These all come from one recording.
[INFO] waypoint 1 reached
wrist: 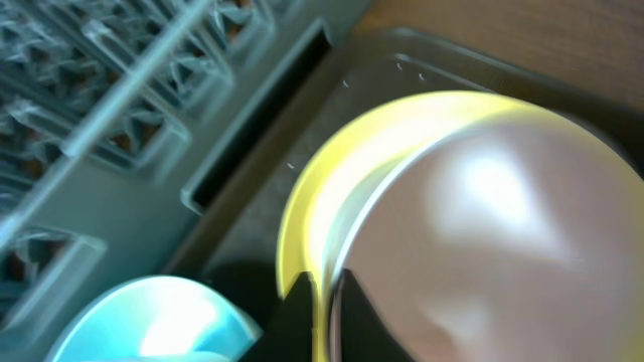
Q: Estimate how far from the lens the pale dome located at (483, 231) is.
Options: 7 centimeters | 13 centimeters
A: 13 centimeters
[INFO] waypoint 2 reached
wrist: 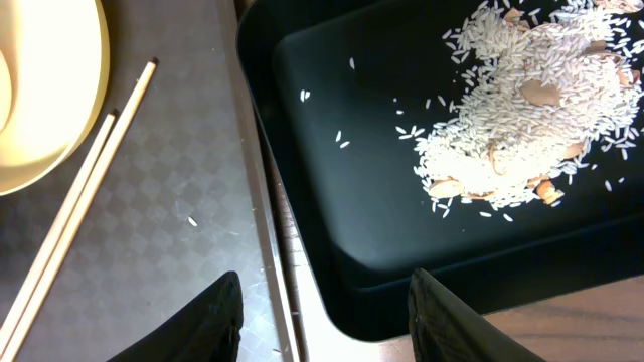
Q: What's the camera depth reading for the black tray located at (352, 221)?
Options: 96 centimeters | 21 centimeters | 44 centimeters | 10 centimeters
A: 21 centimeters
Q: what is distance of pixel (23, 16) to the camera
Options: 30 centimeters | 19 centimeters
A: 19 centimeters
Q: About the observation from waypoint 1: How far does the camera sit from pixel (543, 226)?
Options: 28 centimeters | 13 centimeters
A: 13 centimeters
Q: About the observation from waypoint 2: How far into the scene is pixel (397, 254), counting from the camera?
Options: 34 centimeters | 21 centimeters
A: 21 centimeters
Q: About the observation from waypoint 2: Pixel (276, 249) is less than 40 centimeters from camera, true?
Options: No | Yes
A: Yes
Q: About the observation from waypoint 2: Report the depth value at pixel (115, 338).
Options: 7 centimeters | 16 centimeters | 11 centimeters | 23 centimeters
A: 23 centimeters
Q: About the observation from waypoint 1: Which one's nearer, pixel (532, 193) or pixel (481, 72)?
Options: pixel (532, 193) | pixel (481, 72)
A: pixel (532, 193)
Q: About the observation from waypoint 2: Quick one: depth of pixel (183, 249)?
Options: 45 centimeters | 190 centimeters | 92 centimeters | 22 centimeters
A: 22 centimeters
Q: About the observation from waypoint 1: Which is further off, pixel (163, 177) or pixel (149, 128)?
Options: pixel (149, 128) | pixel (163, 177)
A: pixel (149, 128)
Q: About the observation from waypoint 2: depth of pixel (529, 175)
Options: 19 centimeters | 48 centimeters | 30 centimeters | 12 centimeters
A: 19 centimeters
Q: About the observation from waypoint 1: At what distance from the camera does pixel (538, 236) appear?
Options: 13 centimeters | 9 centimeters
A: 13 centimeters
